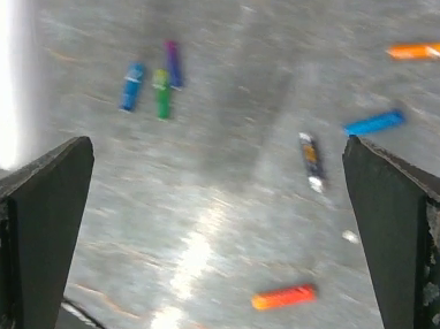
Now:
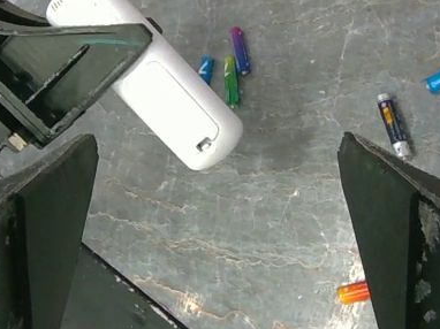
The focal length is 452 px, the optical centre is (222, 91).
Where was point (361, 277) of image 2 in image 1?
[274, 287]
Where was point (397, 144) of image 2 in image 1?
[312, 178]
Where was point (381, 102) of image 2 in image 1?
[303, 140]
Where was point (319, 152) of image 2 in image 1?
[241, 174]
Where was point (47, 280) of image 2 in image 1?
on the gripper
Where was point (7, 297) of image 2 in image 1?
on the gripper
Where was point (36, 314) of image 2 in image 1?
on the gripper
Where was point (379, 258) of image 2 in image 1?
on the gripper
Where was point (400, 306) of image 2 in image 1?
on the gripper
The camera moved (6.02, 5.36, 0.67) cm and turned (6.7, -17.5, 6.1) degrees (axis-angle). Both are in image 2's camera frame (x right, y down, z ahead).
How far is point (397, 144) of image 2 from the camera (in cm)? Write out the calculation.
Match in image 1: (312, 178)
Lens distortion: small
Without the rotation = (312, 178) rotated by (-6.7, 17.5, -6.1) degrees = (490, 229)
Shift in x = 490 - 397 = 93 px
Pixels from centre = 490 - 222 = 268 px
Depth = (focal length * move right - pixels from centre * move ahead) / shift = (452 * 6.02 - 268 * 0.67) / 93 = (2721.04 - 179.56) / 93 = 2541.48 / 93 = 27.3 cm
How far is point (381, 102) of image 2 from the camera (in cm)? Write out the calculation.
Match in image 1: (303, 140)
Lens distortion: small
Without the rotation = (303, 140) rotated by (-6.7, 17.5, -6.1) degrees = (471, 185)
Shift in x = 471 - 381 = 90 px
Pixels from centre = 471 - 222 = 249 px
Depth = (focal length * move right - pixels from centre * move ahead) / shift = (452 * 6.02 - 249 * 0.67) / 90 = (2721.04 - 166.83) / 90 = 2554.21 / 90 = 28.4 cm
